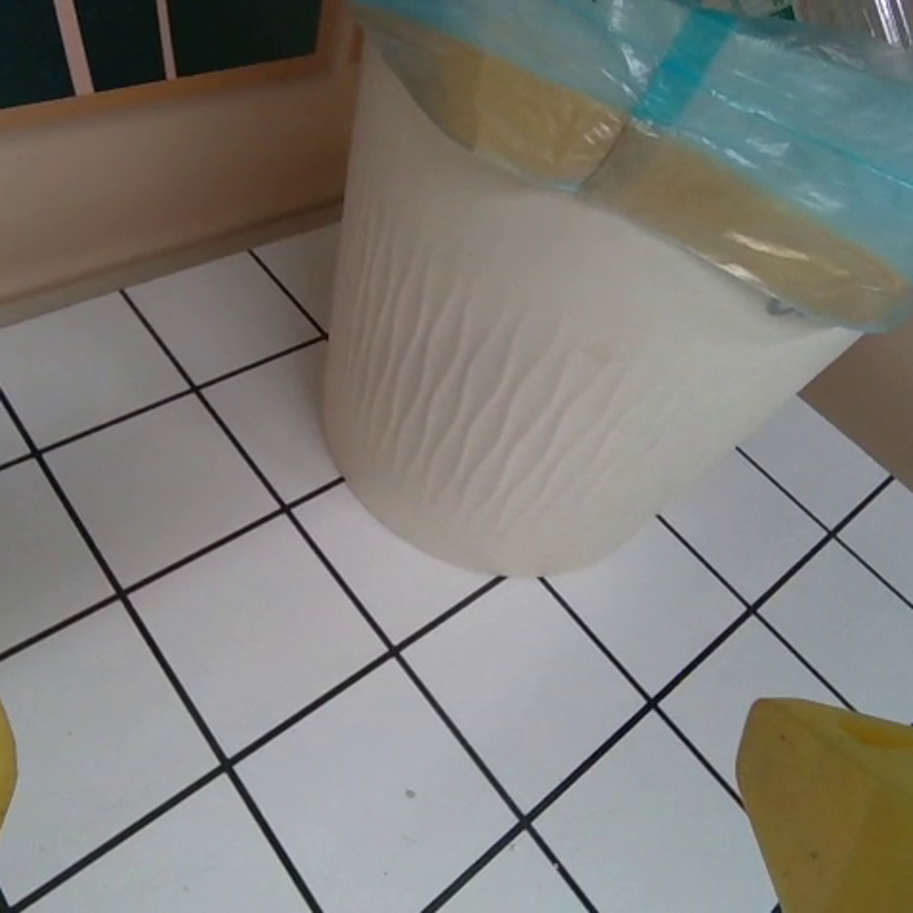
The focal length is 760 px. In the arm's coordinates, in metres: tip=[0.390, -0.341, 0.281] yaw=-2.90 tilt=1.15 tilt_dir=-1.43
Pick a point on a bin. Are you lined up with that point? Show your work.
Bin: pixel (541, 367)
Where the gripper would land if lowered vertically: below the picture
Offset right in the picture ≈ 0.089 m
Offset up in the picture ≈ 0.180 m
Picture right, in the arm's axes = (cos(yaw), sin(yaw)) = (cos(-2.90), sin(-2.90)) = (-0.971, -0.239)
Picture up, in the arm's axes = (-sin(yaw), cos(yaw)) = (0.239, -0.971)
Move = offset right × picture right + offset up × picture up = 0.089 × (-0.971, -0.239) + 0.180 × (0.239, -0.971) = (-0.043, -0.196) m
Goal = tip + move = (0.390, -0.341) + (-0.043, -0.196) = (0.347, -0.537) m
Length of the move = √((-0.043)² + (-0.196)²) = 0.201 m
Lined up (within 0.02 m)? 0.201 ≥ 0.02, so no
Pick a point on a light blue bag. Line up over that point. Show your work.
Light blue bag: pixel (824, 148)
Where the gripper would land if lowered vertically: below the picture
Offset right in the picture ≈ 0.118 m
Offset up in the picture ≈ 0.154 m
Picture right, in the arm's axes = (cos(yaw), sin(yaw)) = (cos(-2.90), sin(-2.90)) = (-0.971, -0.239)
Picture up, in the arm's axes = (-sin(yaw), cos(yaw)) = (0.239, -0.971)
Move = offset right × picture right + offset up × picture up = 0.118 × (-0.971, -0.239) + 0.154 × (0.239, -0.971) = (-0.078, -0.178) m
Goal = tip + move = (0.390, -0.341) + (-0.078, -0.178) = (0.312, -0.519) m
Length of the move = √((-0.078)² + (-0.178)²) = 0.194 m
Already lined up (within 0.02 m)? 0.194 ≥ 0.02, so no
